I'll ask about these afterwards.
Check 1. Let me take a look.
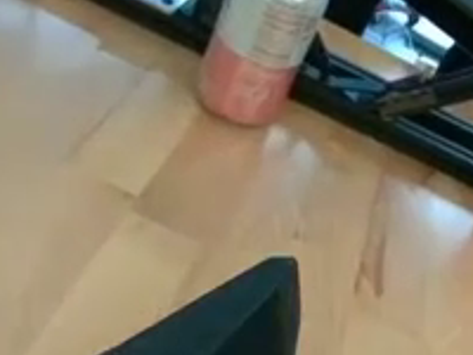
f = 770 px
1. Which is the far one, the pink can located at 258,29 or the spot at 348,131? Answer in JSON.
{"result": "spot at 348,131"}
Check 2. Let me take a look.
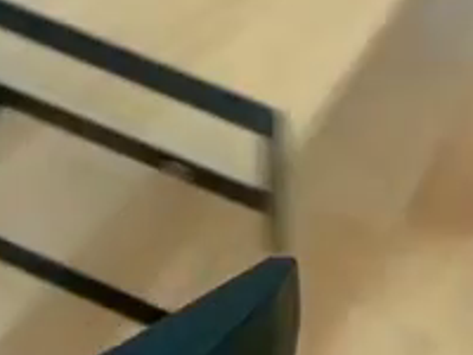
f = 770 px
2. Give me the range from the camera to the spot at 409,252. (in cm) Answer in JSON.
{"result_cm": 40.9}
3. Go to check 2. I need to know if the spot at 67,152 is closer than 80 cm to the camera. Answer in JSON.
{"result": true}
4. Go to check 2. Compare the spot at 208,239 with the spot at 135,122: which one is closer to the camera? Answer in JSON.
{"result": "spot at 135,122"}
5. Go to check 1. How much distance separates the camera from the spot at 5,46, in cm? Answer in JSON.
{"result_cm": 54.7}
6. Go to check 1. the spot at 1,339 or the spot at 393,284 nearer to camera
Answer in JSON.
{"result": "spot at 1,339"}
